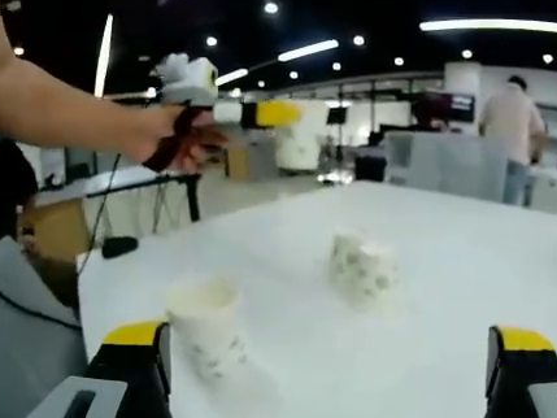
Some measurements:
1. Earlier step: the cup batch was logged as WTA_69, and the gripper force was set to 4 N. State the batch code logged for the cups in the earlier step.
WTA_69
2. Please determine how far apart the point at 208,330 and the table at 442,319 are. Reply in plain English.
My estimate is 0.29 m.
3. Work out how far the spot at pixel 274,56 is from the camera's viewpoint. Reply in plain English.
Roughly 5.05 m from the viewpoint.
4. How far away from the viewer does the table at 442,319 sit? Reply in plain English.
It's roughly 0.29 m from the lens.
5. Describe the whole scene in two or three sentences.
A white table in a large indoor workspace holds pale, patterned cups, and yellow-tipped gripper fingers show at the bottom edges of the view. On the left, a person's arm extends over the table with a yellow-tipped handheld gripper device. Ceiling lights, office furniture and a person in a light shirt are visible in the background.
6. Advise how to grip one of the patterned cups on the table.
Gently, by its sides, without crushing it.
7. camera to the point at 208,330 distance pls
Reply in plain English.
Close to 0.21 m.
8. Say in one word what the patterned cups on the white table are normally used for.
Drinking
